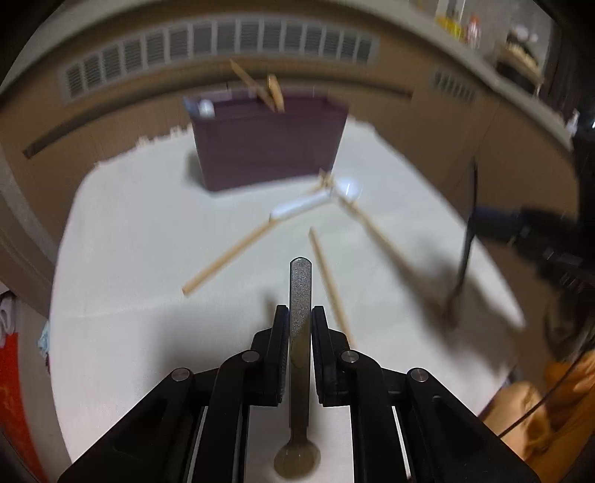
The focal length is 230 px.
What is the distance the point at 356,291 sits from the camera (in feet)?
0.696

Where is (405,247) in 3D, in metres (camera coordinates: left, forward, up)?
(-0.130, 0.256, 0.004)

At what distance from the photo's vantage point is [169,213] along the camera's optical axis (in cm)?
23.7

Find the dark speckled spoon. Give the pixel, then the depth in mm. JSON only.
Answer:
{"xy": [300, 316], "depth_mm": 118}

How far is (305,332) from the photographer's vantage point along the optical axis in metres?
0.115

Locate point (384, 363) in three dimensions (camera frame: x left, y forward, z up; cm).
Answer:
(-7.5, 17.2, -9.8)

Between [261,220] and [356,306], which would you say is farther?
[261,220]

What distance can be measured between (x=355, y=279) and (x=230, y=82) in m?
0.373

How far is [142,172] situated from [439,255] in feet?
1.455

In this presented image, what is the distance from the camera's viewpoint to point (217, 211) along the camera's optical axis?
0.815ft

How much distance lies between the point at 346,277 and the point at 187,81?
38.4cm

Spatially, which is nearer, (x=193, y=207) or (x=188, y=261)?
(x=188, y=261)

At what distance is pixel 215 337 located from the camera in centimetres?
16.9

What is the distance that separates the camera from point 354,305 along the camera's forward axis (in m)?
0.203

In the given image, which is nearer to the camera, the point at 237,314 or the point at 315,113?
the point at 237,314

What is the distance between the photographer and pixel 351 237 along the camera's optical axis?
25.2 cm

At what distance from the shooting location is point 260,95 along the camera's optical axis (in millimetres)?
243

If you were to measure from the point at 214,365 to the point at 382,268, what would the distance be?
18.9 cm
